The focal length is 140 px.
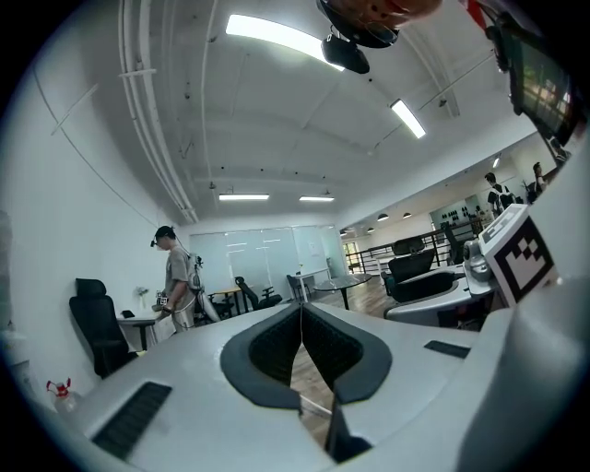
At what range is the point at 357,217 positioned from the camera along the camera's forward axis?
15.991 ft

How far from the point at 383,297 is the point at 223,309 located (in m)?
3.195

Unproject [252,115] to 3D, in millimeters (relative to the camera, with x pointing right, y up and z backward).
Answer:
(-870, 2268, -2076)

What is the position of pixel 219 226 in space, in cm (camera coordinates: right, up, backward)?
(-233.6, 27.8, -382.8)

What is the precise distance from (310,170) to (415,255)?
371.4 cm

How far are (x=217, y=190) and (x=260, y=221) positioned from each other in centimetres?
163.8

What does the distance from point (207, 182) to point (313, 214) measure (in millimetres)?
3826

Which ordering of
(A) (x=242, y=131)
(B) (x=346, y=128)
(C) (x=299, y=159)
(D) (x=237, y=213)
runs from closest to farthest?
(A) (x=242, y=131)
(B) (x=346, y=128)
(C) (x=299, y=159)
(D) (x=237, y=213)

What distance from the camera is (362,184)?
4479 mm

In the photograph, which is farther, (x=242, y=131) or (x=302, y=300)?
(x=302, y=300)

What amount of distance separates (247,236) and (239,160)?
2.159 metres

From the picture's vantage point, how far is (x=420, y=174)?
8.895ft

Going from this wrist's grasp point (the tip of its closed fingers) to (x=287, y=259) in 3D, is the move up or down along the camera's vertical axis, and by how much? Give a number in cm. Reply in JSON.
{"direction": "down", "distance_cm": 72.2}

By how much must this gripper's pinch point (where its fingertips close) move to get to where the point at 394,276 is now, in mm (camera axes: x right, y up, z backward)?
(1050, -395, -1222)

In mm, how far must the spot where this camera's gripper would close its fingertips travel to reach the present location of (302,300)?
4051

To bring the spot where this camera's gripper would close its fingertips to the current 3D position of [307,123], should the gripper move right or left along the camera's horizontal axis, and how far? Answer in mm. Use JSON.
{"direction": "right", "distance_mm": 183}

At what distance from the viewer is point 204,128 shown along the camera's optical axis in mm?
1391

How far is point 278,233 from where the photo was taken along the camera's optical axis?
15.056 ft

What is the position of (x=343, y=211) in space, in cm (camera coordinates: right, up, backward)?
(183.8, 98.4, -548.4)

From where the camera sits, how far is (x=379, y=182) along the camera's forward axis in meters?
3.891

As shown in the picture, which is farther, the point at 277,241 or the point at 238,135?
the point at 277,241

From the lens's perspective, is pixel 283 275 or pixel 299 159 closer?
pixel 299 159

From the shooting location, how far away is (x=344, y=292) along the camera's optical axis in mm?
1741

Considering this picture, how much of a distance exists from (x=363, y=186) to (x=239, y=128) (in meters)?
4.117

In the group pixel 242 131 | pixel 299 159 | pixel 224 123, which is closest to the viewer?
pixel 224 123

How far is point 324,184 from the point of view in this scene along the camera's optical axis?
4.701 meters

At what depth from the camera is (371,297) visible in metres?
2.625
